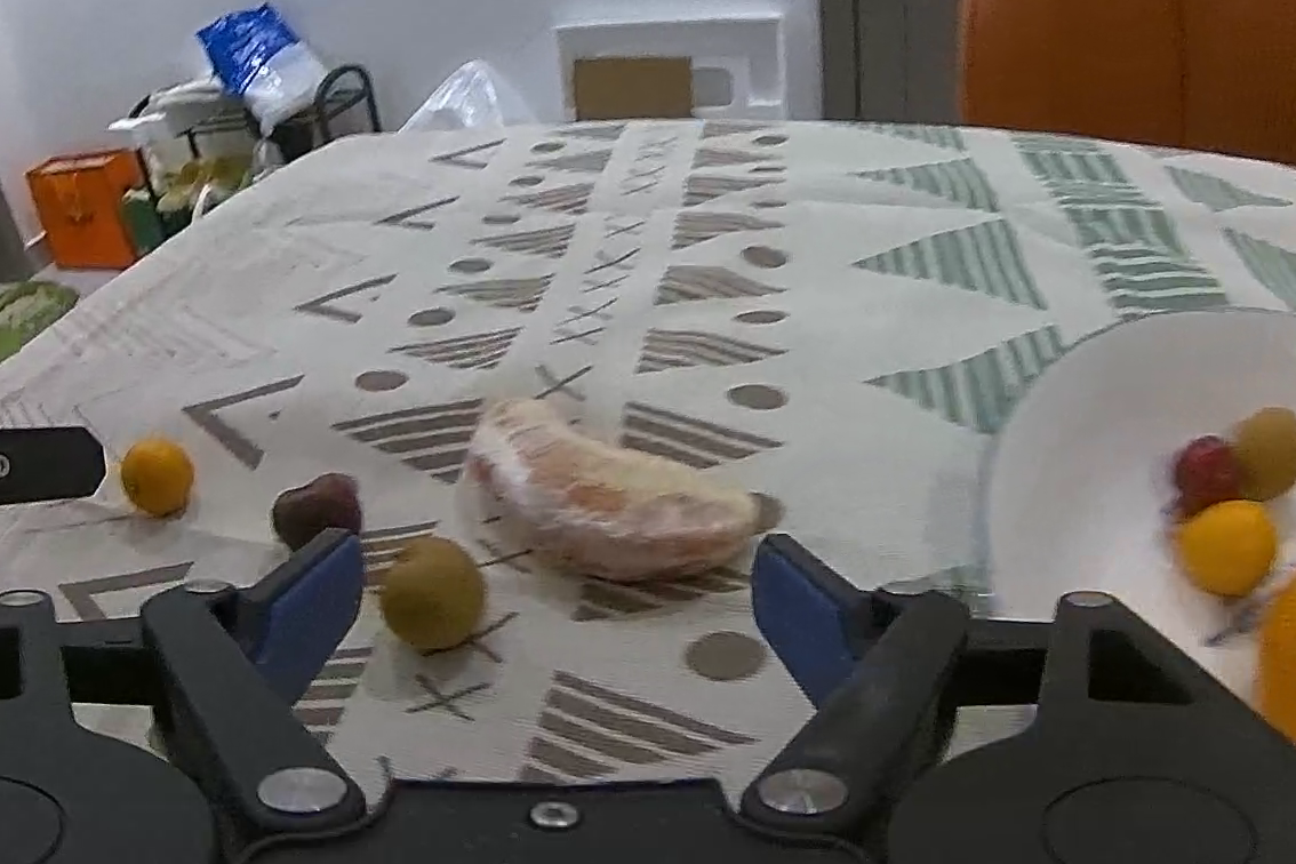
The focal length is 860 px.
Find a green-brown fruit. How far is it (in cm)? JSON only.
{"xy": [433, 593], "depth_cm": 19.1}
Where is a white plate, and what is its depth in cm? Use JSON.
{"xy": [1090, 384], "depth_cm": 19.4}
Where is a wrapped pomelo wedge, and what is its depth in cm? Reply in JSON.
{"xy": [610, 505], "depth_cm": 20.9}
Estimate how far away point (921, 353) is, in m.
0.266
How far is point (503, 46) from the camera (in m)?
1.744
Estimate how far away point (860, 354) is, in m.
0.270
